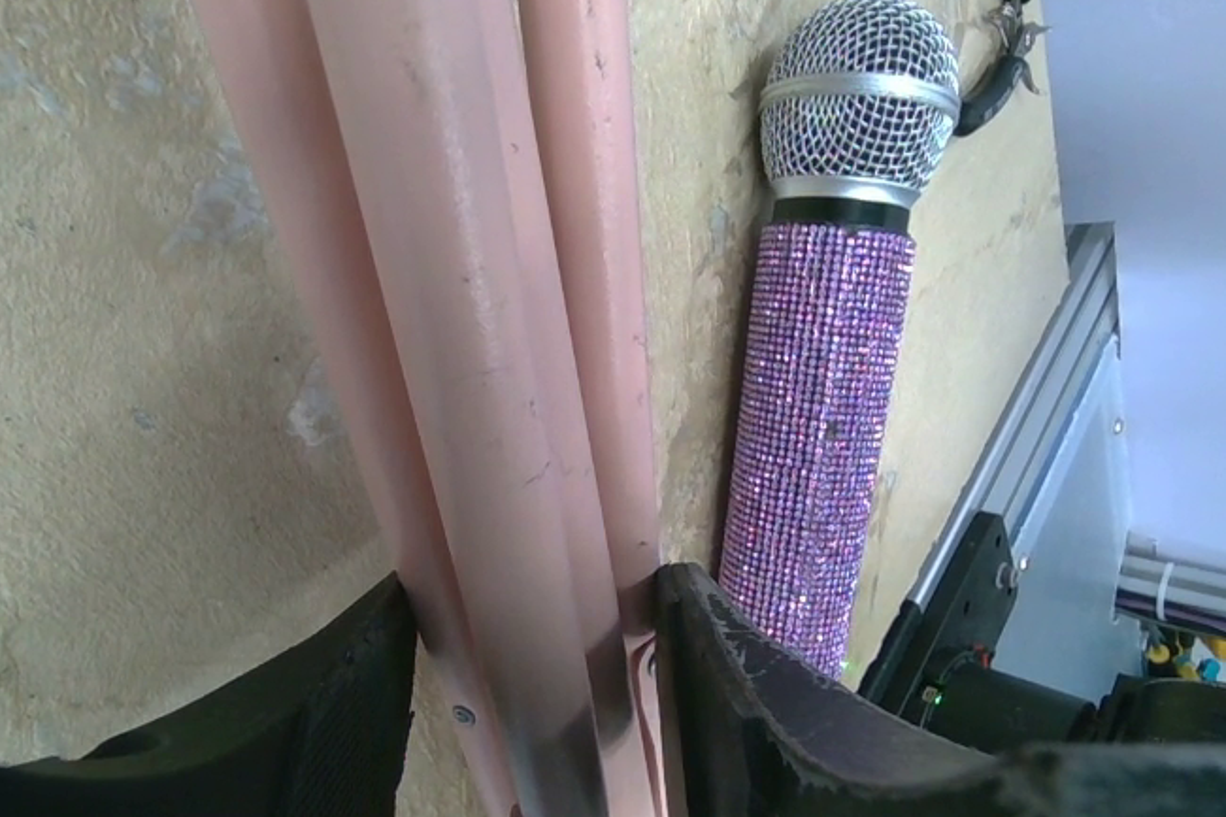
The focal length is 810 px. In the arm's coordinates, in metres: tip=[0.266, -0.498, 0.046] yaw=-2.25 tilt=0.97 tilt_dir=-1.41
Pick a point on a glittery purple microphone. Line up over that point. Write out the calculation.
Glittery purple microphone: at (861, 91)
Going straight down, the gripper lands at: (550, 580)
Error right in the picture ≈ 0.096 m
Error up in the picture ≈ 0.101 m
Picture right, in the arm's axes = (cos(yaw), sin(yaw)) = (cos(-2.25), sin(-2.25)) = (-0.628, -0.778)
Picture up, in the arm's axes = (-sin(yaw), cos(yaw)) = (0.778, -0.628)
Move = error right × picture right + error up × picture up = 0.096 × (-0.628, -0.778) + 0.101 × (0.778, -0.628) = (0.018, -0.138) m
Target = tip + move = (0.266, -0.498) + (0.018, -0.138) = (0.284, -0.636) m
Length of the move = √(0.018² + (-0.138)²) = 0.139 m
Lined up to begin with (within 0.02 m)? 0.139 ≥ 0.02, so no
